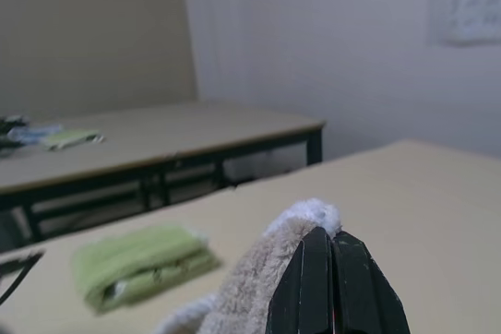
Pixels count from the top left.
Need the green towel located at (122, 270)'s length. roughly 17.0 cm
